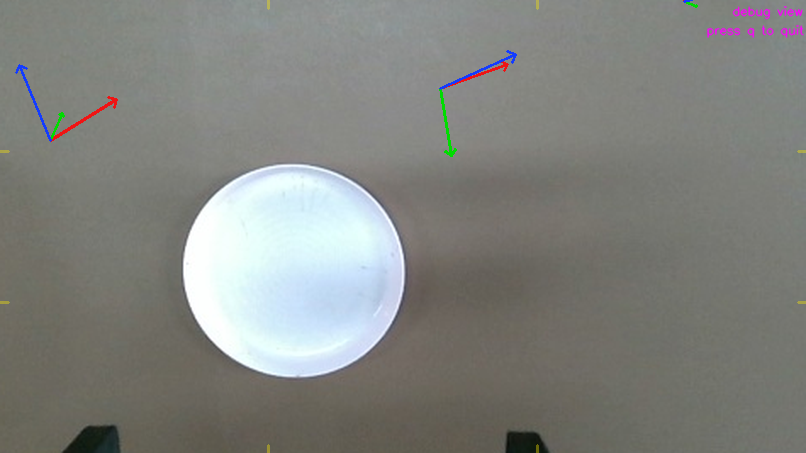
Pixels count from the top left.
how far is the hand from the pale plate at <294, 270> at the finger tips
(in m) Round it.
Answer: That's about 0.41 metres.
